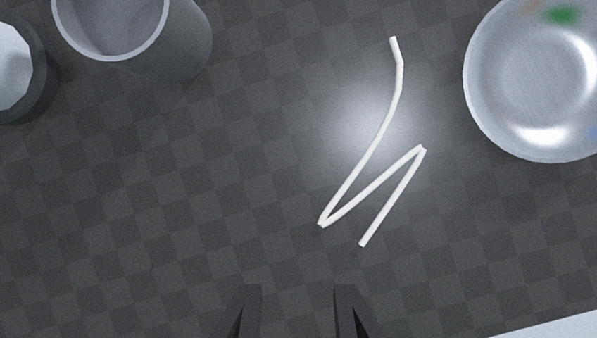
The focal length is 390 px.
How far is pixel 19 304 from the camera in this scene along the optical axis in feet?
1.08

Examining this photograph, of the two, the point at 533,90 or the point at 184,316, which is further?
the point at 184,316

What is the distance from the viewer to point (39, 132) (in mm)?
319

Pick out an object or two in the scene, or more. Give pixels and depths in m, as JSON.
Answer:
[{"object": "bowl", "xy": [536, 78], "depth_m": 0.288}, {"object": "mug", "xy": [132, 28], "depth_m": 0.305}]

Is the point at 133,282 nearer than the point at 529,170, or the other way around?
the point at 529,170

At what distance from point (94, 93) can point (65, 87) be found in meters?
0.03

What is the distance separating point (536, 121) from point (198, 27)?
10.03 inches

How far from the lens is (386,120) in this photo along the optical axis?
0.29m

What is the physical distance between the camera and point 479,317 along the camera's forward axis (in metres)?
0.30

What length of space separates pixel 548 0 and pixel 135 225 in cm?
35.3

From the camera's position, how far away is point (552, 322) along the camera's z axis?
981 mm

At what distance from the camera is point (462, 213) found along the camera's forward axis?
0.30 meters

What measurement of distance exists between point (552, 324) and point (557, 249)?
0.88 meters

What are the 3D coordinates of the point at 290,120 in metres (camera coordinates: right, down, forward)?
(-0.006, -0.038, 0.305)

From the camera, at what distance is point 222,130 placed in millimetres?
309

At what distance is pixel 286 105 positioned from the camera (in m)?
0.30

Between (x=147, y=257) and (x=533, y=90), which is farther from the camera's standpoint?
(x=147, y=257)

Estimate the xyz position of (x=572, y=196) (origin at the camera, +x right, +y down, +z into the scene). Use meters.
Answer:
(0.207, 0.021, 0.295)
